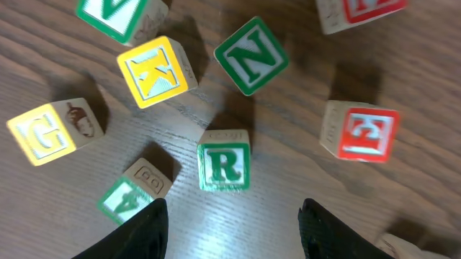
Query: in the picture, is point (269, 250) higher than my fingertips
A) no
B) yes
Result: A
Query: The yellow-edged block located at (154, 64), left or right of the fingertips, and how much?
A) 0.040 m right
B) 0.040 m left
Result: B
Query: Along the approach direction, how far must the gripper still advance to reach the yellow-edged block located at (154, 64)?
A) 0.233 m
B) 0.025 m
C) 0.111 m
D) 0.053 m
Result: D
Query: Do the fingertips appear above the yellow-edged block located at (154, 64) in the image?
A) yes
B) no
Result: B
